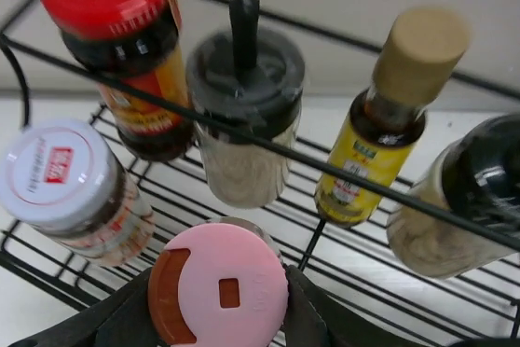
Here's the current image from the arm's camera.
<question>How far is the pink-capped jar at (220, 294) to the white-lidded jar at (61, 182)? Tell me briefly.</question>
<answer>That's roughly 0.117 m.</answer>
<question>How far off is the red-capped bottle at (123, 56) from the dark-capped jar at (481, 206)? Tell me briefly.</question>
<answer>approx 0.190 m</answer>
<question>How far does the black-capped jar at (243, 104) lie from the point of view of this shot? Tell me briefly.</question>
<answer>I'd say 0.183 m.</answer>
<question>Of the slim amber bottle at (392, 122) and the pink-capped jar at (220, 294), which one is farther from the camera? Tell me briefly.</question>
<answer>The farther one is the slim amber bottle.</answer>
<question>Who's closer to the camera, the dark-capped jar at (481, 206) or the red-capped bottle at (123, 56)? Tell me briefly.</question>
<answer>I'd say the dark-capped jar.</answer>
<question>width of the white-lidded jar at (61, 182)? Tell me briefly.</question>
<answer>roughly 0.058 m</answer>
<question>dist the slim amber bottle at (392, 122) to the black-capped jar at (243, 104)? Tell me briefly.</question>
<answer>Best guess: 0.071 m.</answer>
